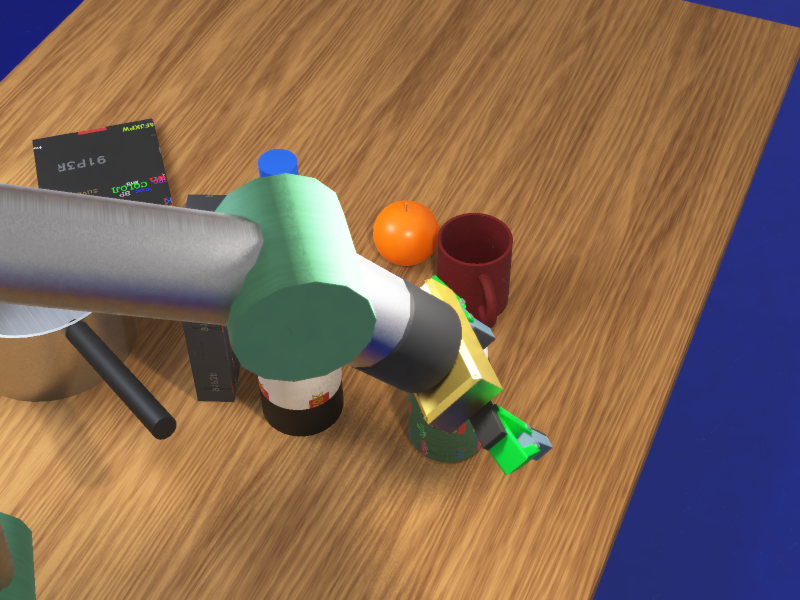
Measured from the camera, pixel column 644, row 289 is 131 centimeters away.
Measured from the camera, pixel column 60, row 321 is 128 centimeters away.
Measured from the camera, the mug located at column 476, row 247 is 130 centimeters away.
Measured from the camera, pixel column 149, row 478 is 116 centimeters away.
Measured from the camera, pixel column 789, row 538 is 209 centimeters away.
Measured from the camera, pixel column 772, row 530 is 210 centimeters away.
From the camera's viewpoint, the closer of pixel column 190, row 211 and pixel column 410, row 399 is pixel column 190, row 211.
